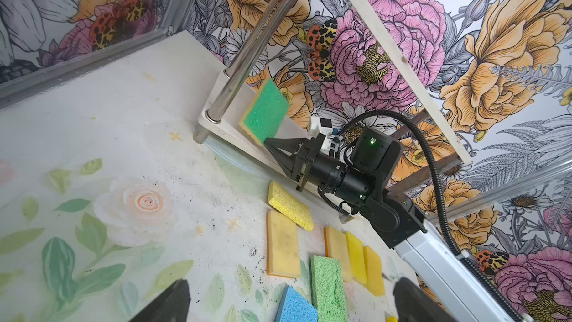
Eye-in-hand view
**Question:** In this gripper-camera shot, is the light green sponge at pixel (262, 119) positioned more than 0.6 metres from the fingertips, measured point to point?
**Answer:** Nope.

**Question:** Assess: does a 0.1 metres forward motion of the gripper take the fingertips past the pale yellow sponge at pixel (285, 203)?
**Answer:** Nope.

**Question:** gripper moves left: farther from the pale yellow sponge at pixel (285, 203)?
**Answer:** Nope.

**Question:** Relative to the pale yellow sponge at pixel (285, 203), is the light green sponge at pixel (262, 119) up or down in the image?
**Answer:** Up.

